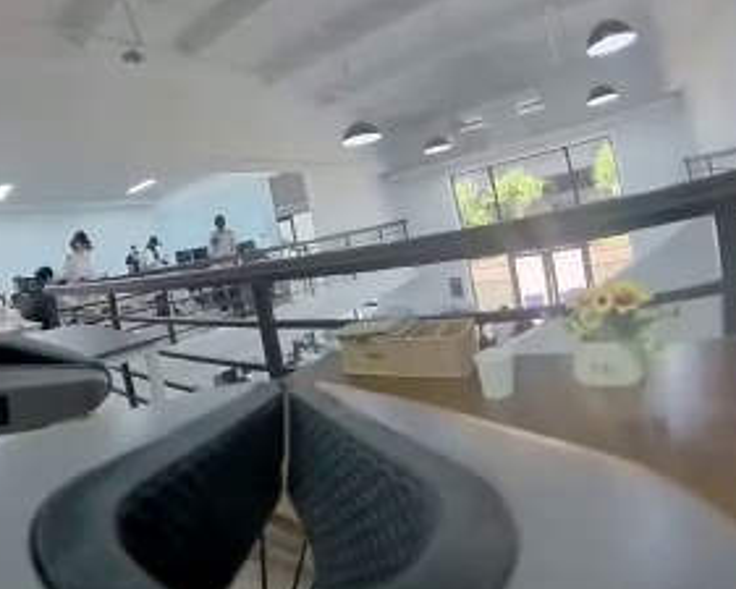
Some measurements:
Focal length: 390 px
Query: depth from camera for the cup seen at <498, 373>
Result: 29.5 inches, roughly.
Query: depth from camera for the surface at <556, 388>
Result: 28.9 inches, roughly.
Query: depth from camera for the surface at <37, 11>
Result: 89.5 inches, roughly.
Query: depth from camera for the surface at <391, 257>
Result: 45.1 inches, roughly.
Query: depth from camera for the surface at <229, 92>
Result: 189.4 inches, roughly.
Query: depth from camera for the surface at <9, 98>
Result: 105.6 inches, roughly.
